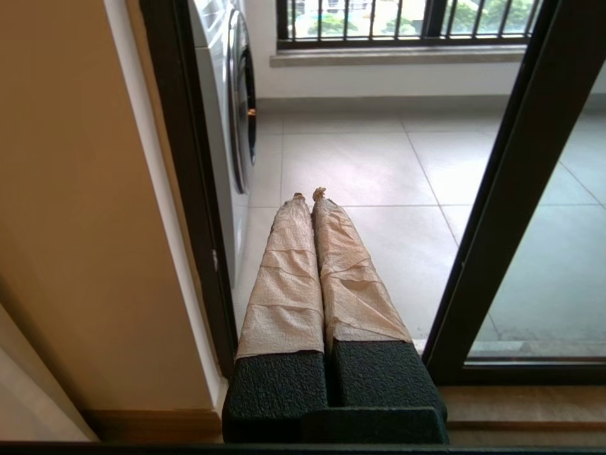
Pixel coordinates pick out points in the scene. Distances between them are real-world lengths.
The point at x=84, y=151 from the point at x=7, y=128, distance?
About 10.3 cm apart.
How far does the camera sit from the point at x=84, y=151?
Looks like 53.7 cm.
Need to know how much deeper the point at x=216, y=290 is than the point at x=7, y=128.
About 31.8 cm further away.
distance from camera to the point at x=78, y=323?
Depth: 79.9 cm.
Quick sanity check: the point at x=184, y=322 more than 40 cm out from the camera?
Yes
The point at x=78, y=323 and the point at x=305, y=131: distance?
That's roughly 163.2 cm.
